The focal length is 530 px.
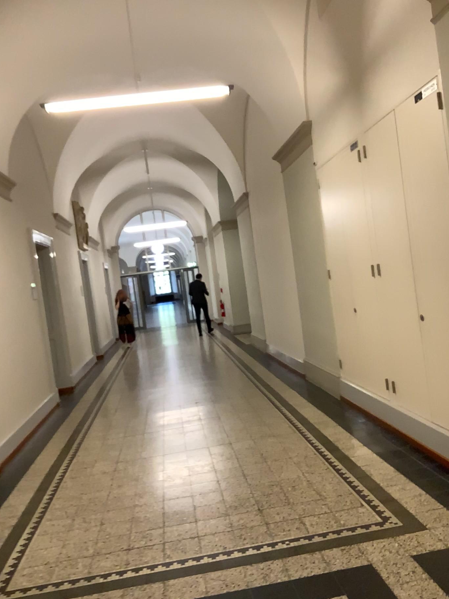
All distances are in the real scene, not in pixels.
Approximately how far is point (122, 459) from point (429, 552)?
275 centimetres

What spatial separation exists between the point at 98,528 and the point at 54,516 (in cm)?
45

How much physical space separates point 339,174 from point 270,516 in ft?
10.4

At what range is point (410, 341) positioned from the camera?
12.9 feet

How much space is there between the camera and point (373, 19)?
3.85m

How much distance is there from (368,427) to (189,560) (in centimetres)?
231

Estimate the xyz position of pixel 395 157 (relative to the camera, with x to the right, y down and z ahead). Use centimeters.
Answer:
(122, -102, 378)

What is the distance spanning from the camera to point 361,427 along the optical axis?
15.2 ft

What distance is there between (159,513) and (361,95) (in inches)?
137

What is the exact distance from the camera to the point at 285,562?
267cm

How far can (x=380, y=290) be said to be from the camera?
14.4 ft

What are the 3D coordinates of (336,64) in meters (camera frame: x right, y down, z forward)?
(0.97, -2.04, 4.59)

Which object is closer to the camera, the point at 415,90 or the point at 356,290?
the point at 415,90

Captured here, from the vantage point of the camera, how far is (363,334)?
4898mm

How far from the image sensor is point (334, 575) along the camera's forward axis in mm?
2501

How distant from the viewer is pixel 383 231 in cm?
419

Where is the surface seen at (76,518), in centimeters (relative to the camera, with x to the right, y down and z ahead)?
(-98, 144, 351)

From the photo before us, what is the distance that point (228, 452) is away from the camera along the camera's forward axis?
4.45 metres

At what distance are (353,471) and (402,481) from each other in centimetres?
37
